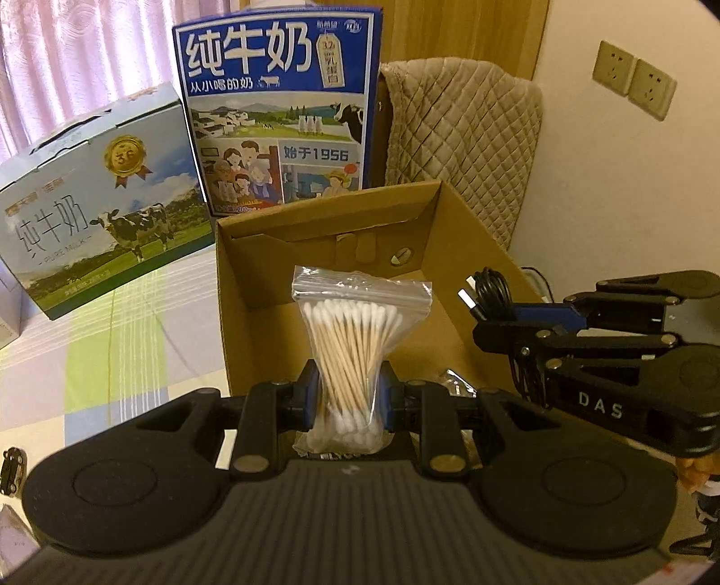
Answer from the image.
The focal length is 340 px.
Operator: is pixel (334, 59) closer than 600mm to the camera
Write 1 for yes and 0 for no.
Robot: 1
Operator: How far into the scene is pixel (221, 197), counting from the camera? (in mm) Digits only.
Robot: 425
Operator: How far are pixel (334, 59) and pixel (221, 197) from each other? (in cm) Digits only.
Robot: 24.2
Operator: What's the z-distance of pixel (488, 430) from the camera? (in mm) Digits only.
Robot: 79
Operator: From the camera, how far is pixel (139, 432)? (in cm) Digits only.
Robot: 6.2
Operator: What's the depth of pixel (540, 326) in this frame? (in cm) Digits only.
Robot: 14.9
